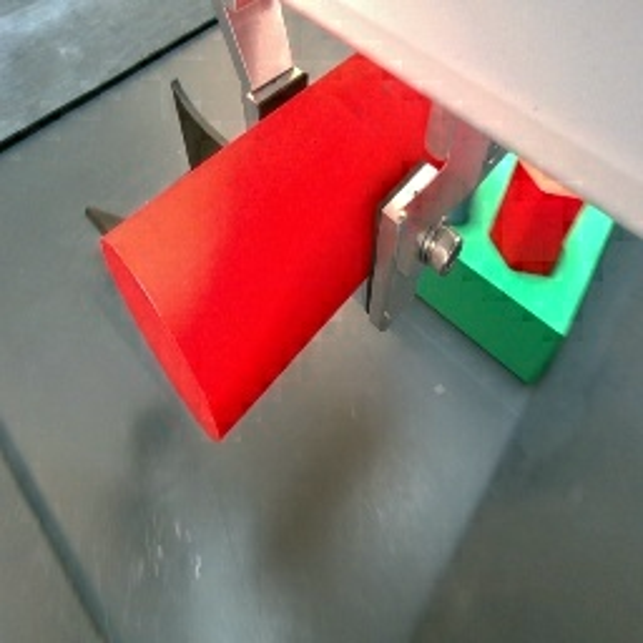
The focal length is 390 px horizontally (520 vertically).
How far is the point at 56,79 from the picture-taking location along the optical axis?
42.1 centimetres

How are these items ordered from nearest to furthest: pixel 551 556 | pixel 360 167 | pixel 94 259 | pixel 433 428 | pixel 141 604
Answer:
pixel 360 167 < pixel 551 556 < pixel 141 604 < pixel 433 428 < pixel 94 259

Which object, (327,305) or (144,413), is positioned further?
(144,413)

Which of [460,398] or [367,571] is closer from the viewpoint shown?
[367,571]

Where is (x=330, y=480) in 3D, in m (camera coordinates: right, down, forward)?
(0.010, 0.078, 0.255)

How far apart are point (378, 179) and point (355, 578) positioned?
0.589 ft

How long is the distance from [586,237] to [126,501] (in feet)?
1.131

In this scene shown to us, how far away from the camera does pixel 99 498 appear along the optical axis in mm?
250

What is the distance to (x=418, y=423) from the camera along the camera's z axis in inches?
10.72

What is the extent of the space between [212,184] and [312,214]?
0.099ft

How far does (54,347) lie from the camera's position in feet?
0.983

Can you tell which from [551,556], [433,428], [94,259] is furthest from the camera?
[94,259]

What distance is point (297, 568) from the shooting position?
0.759 ft

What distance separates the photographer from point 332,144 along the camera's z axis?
125mm

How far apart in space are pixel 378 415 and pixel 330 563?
8.1 cm

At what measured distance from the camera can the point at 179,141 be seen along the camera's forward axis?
410 millimetres

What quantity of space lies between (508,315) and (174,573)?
0.247m

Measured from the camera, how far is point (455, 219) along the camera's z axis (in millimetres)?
288

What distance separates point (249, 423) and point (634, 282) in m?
0.291

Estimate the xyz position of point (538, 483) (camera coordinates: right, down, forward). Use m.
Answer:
(0.129, 0.070, 0.223)

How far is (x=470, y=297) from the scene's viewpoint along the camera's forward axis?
0.281m

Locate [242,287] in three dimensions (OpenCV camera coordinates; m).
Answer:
(-0.019, -0.007, 0.106)
